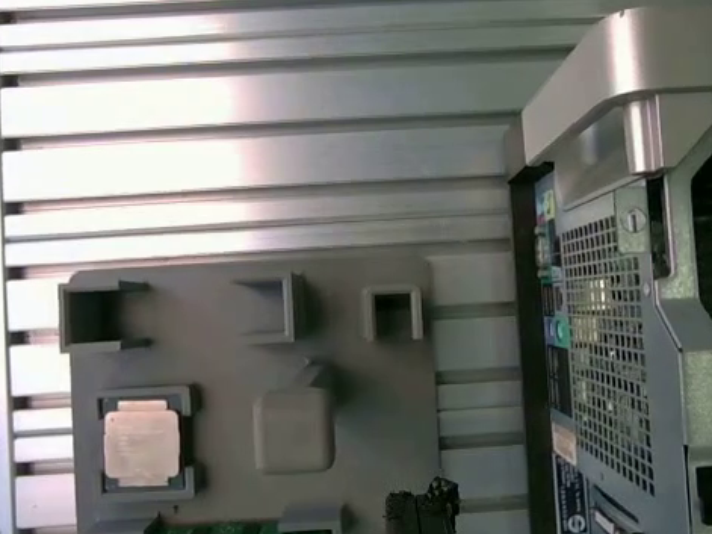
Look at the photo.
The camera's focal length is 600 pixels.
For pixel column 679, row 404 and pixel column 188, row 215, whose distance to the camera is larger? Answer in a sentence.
Between pixel column 679, row 404 and pixel column 188, row 215, the one lying at greater depth is pixel column 188, row 215.

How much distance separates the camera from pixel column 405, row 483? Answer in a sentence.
The image puts pixel column 405, row 483 at a depth of 14.0 inches.

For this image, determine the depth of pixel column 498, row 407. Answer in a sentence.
Looking through the camera, pixel column 498, row 407 is about 14.3 inches away.

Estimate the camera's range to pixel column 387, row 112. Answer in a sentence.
The estimated depth of pixel column 387, row 112 from the camera is 14.7 inches.

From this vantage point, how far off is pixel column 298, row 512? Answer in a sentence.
The distance from the camera to pixel column 298, row 512 comes out to 13.8 inches.

